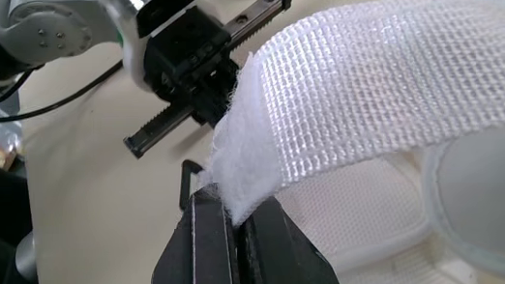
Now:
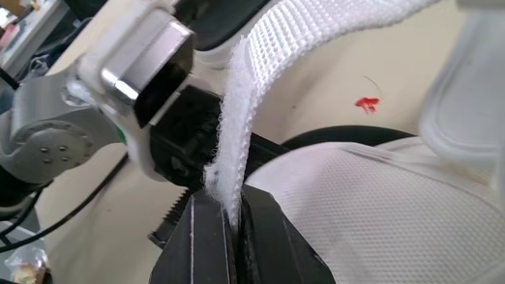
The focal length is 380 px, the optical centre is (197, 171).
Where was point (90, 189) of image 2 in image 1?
[78, 86]
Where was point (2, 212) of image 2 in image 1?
out of view
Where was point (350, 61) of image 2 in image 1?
hidden
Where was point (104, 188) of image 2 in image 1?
[93, 89]
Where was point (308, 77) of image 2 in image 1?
hidden
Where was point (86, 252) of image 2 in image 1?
[64, 145]
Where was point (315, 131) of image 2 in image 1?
hidden
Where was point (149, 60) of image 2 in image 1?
out of view
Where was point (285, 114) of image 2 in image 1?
hidden
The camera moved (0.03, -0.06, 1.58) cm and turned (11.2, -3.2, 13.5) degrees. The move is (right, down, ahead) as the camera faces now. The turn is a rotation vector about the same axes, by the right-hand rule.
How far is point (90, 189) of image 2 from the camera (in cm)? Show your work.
Match in image 1: (78, 86)
Lens distortion: small
Without the rotation = (78, 86) rotated by (-11.2, 3.2, -13.5) degrees = (95, 188)
Disparity in x = 95 - 90 = 5 px, too small to triangulate
Depth ≈ 36.6 cm
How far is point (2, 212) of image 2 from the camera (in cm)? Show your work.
Match in image 1: out of view, so can't triangulate
Depth ≈ 31.6 cm
